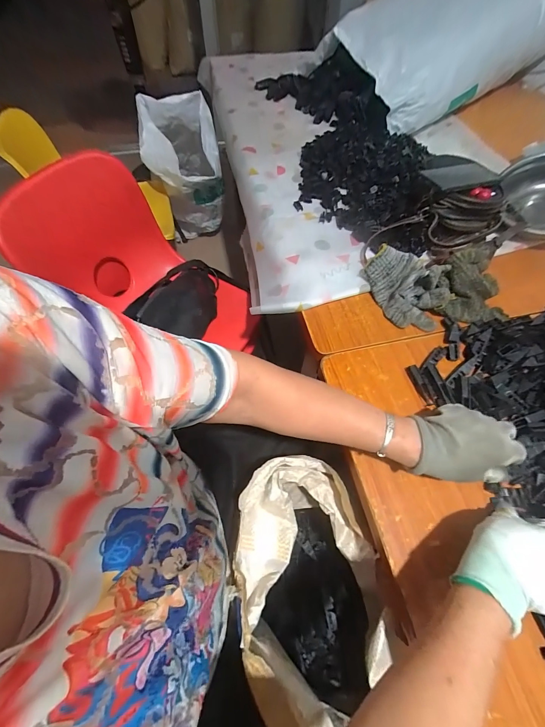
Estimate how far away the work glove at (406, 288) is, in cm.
52.2
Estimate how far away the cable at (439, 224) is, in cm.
57.1
